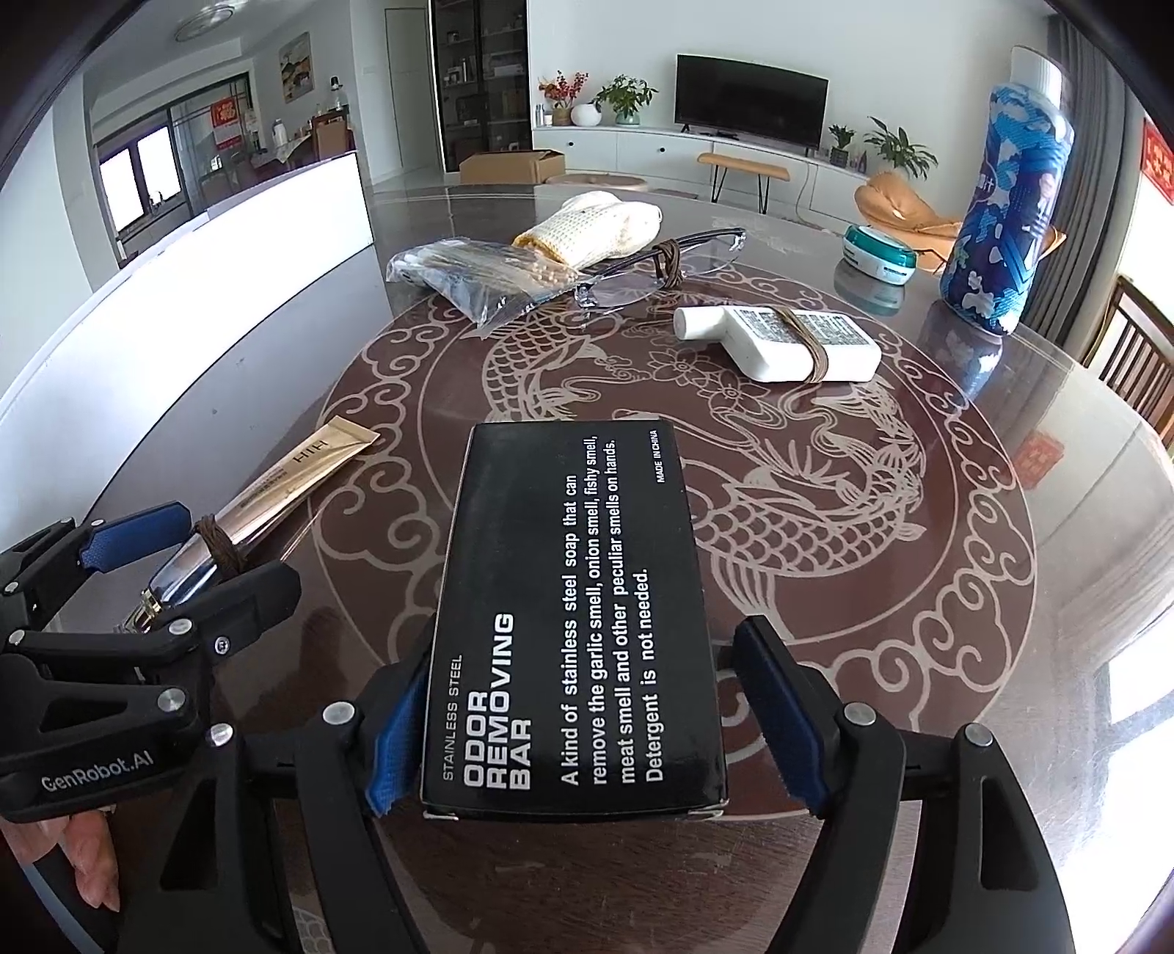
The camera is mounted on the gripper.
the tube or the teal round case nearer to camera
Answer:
The tube is nearer the lens.
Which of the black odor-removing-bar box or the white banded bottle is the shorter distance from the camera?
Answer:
The black odor-removing-bar box is closer.
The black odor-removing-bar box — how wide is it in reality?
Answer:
roughly 60 mm
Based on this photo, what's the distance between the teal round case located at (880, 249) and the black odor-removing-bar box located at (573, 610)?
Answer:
It comes to 402 mm.
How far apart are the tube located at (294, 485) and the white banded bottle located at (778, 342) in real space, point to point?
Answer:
About 215 mm apart.
